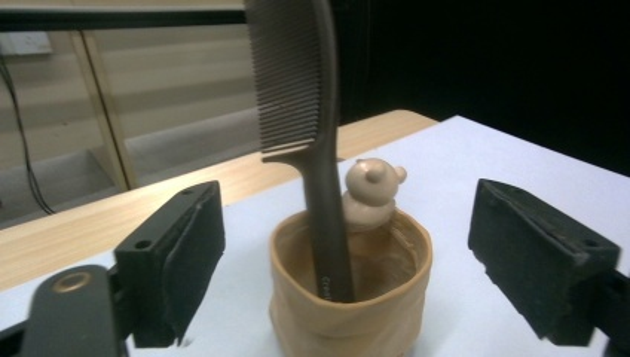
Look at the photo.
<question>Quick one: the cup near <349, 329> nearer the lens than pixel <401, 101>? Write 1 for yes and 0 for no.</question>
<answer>1</answer>
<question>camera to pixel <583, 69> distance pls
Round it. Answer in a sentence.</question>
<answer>The camera is separated from pixel <583, 69> by 69 centimetres.</answer>
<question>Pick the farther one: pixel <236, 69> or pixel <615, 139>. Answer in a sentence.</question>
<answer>Between pixel <615, 139> and pixel <236, 69>, the one that lies farther from the camera is pixel <236, 69>.</answer>
